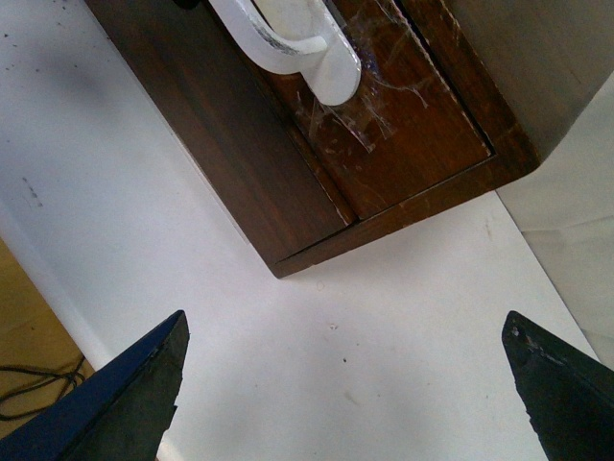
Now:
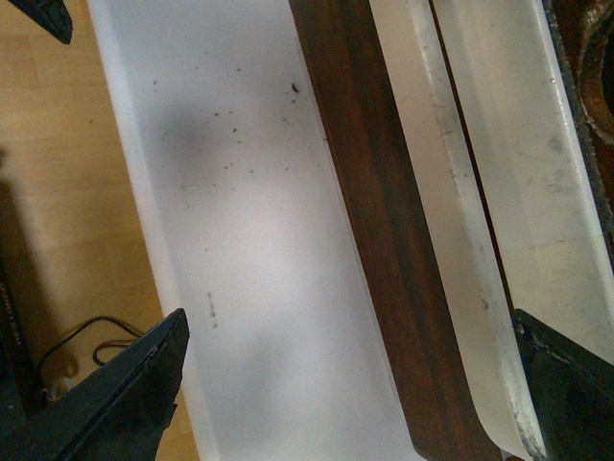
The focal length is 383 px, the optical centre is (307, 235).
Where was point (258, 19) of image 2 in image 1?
out of view
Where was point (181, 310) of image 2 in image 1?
on the gripper
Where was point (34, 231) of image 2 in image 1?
out of view
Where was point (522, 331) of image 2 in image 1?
on the gripper
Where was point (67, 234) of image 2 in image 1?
out of view
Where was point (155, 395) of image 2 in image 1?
on the gripper
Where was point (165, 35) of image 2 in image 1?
out of view
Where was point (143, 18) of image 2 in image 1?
out of view
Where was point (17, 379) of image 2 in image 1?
out of view
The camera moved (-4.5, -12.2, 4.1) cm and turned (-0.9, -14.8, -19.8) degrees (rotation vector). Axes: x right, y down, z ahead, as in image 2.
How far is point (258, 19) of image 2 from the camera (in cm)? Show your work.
Same point in image 1: out of view, so can't triangulate
Depth by eye: about 25.7 cm
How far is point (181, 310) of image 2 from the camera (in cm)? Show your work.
Same point in image 1: it moves with the camera, so can't triangulate
Depth by eye: about 9.9 cm
